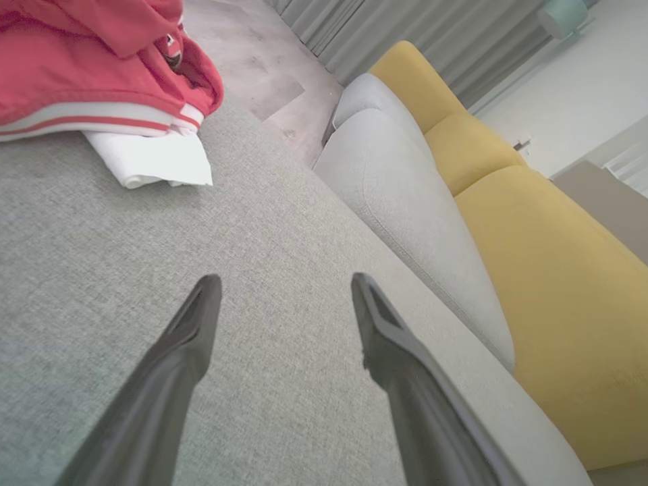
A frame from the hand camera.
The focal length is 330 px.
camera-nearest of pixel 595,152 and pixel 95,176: pixel 95,176
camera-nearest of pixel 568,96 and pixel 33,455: pixel 33,455
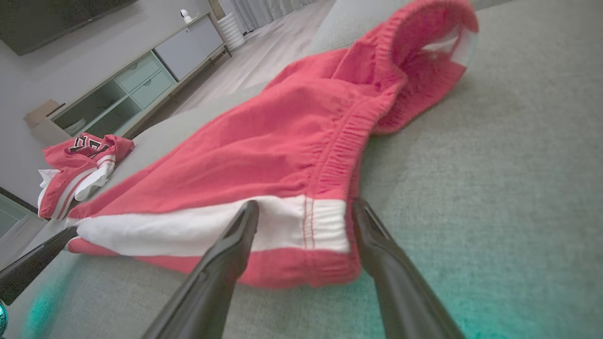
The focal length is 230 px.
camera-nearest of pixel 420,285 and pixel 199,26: pixel 420,285
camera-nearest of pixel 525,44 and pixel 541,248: pixel 541,248
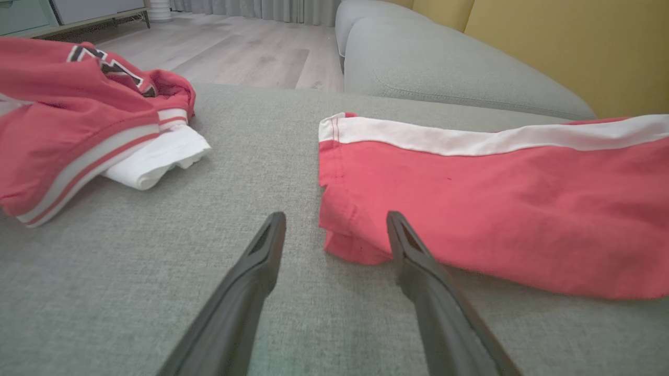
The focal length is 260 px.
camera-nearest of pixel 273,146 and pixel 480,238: pixel 480,238
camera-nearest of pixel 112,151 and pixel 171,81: pixel 112,151
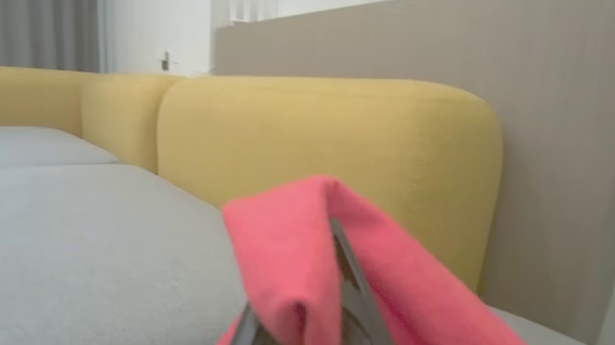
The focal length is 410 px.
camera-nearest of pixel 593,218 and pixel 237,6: pixel 593,218
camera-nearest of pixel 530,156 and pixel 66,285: pixel 66,285
